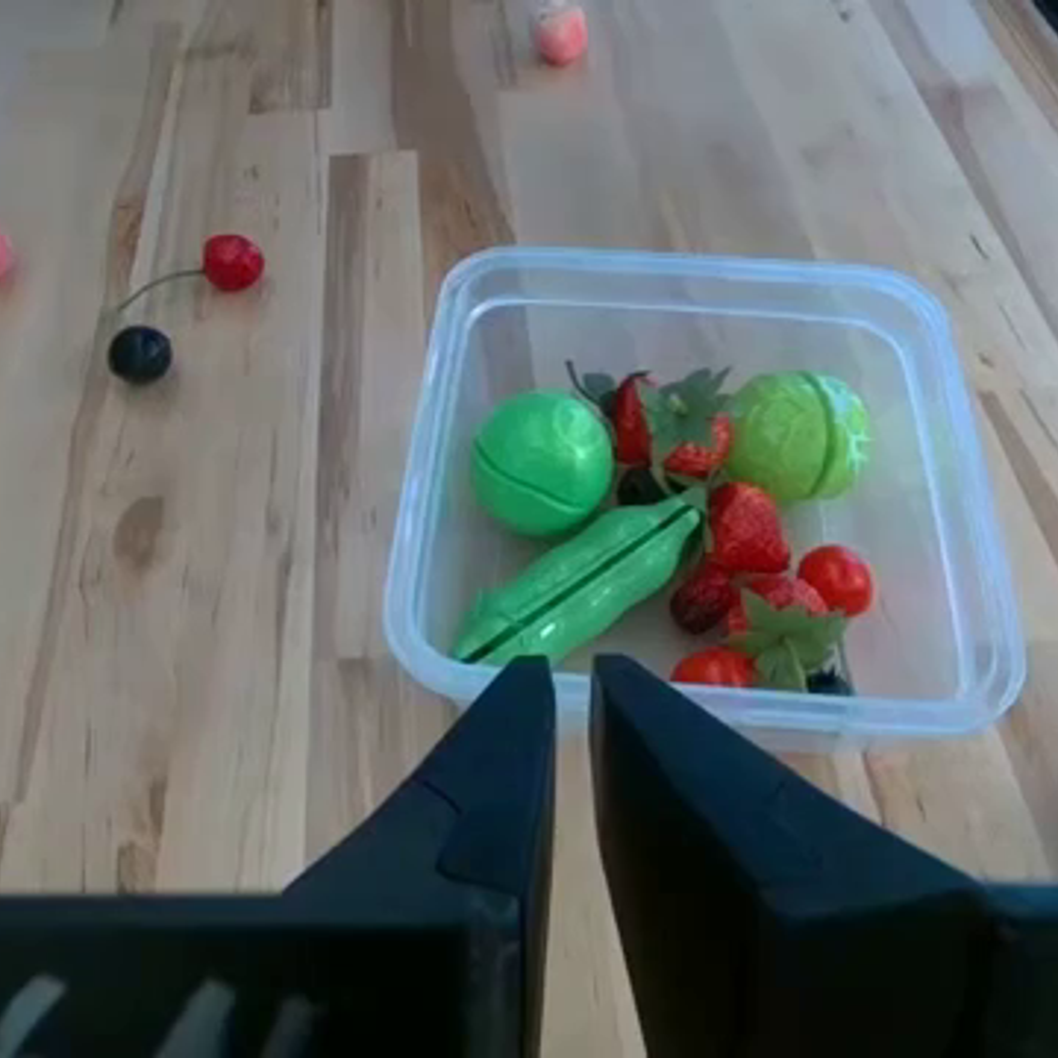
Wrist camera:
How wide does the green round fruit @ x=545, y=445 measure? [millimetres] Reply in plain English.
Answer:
Probably around 53 millimeters.
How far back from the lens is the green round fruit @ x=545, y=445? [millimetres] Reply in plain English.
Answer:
Around 361 millimeters.
